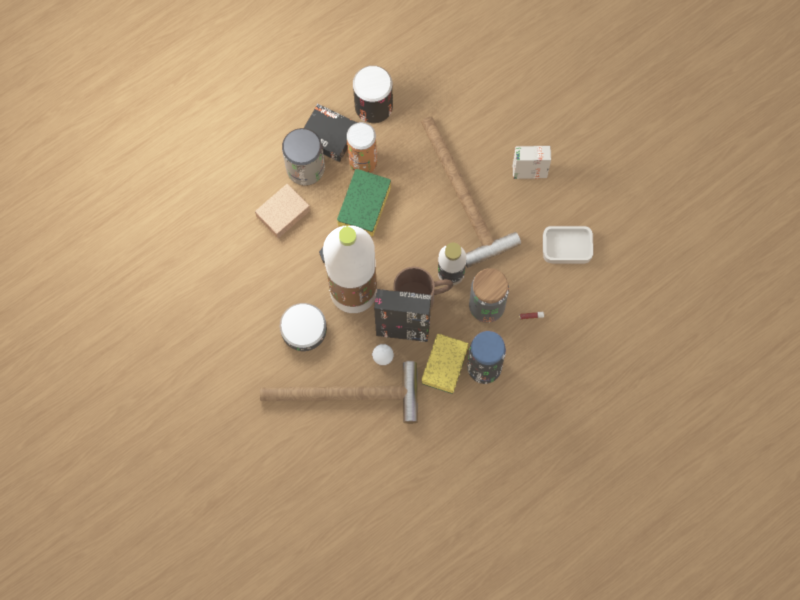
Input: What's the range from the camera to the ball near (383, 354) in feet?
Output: Approximately 9.1 feet
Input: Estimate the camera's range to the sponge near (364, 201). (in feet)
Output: Approximately 9.4 feet
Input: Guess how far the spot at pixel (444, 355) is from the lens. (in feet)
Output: Approximately 9.1 feet
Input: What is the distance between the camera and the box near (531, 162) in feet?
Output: Approximately 9.3 feet
